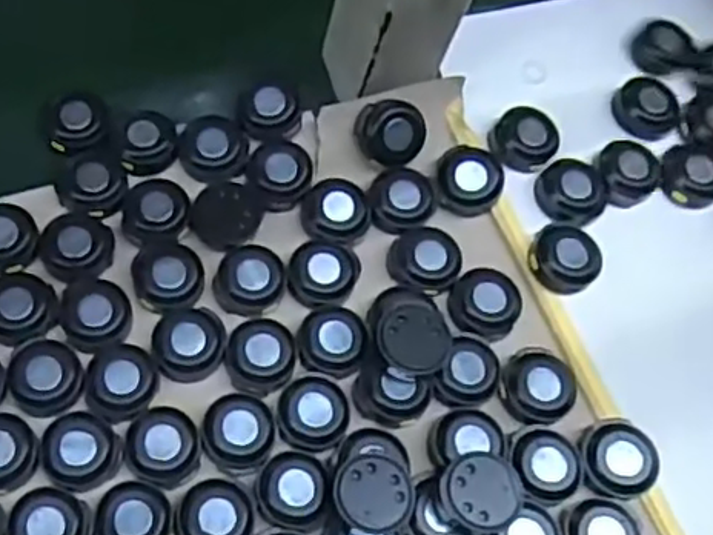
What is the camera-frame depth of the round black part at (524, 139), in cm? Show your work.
Edges: (547, 116), (501, 162)
Physical size across the view ≈ 3.0 cm
Apparent size = √((547 − 501)² + (162 − 116)²) = 65 px
Focal length ≈ 900 px
Depth = focal length × physical size ÷ apparent size = 900 × 3.0 ÷ 65 = 41.5 cm
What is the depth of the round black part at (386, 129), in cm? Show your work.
Edges: (354, 133), (426, 133)
Physical size across the view ≈ 3.2 cm
Apparent size = 426 − 354 = 72 px
Depth = focal length × physical size ÷ apparent size = 900 × 3.2 ÷ 72 = 40.0 cm
